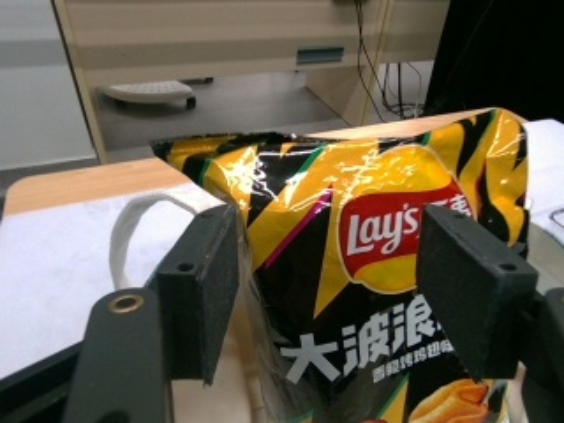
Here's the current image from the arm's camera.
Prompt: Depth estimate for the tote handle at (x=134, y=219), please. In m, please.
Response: 0.21m

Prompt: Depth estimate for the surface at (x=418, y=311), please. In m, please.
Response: 0.15m

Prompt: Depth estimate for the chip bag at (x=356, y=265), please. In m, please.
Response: 0.14m

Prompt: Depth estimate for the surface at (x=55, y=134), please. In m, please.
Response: 1.31m

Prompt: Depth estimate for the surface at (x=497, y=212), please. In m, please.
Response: 0.16m

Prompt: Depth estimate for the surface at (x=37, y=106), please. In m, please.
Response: 1.24m

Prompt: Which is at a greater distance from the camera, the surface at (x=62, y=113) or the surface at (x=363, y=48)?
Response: The surface at (x=363, y=48)

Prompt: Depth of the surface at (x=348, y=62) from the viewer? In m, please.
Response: 1.63m

